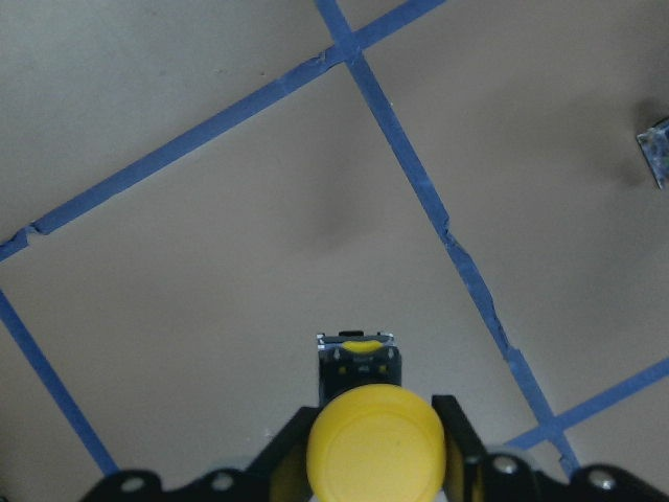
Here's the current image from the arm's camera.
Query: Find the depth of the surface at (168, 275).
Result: 0.270 metres
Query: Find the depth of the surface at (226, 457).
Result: 0.282 metres
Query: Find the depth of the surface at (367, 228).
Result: 0.262 metres
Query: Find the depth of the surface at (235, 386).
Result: 0.277 metres
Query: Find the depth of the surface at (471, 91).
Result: 0.251 metres
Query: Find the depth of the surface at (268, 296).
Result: 0.269 metres
